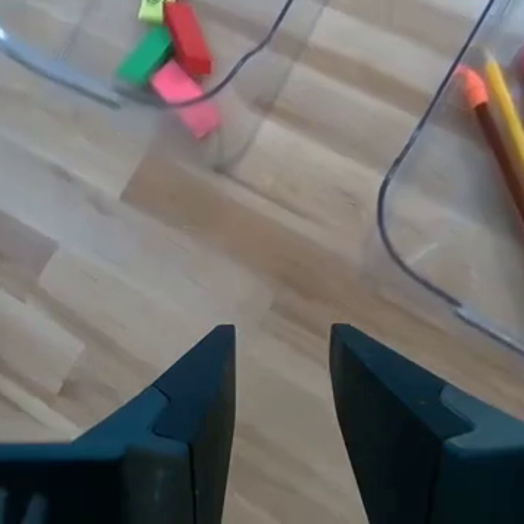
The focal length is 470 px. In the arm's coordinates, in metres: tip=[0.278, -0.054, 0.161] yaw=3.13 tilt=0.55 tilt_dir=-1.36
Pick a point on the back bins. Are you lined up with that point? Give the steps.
Back bins: at (409, 233)
Spot straight below the gripper: (303, 348)
Offset right in the picture: about 0.066 m
Offset up in the picture: about 0.069 m
Picture right, in the arm's axes = (cos(yaw), sin(yaw)) = (cos(3.13), sin(3.13)) = (-1.000, 0.012)
Picture up, in the arm's axes = (-sin(yaw), cos(yaw)) = (-0.012, -1.000)
Move = offset right * picture right + offset up * picture up = 0.066 * (-1.000, 0.012) + 0.069 * (-0.012, -1.000) = (-0.067, -0.068) m
Target = tip + move = (0.278, -0.054) + (-0.067, -0.068) = (0.211, -0.122) m
Distance to move = sqrt((-0.067)^2 + (-0.068)^2) = 0.095 m
Lined up (within 0.02 m)? 0.095 >= 0.02, so no
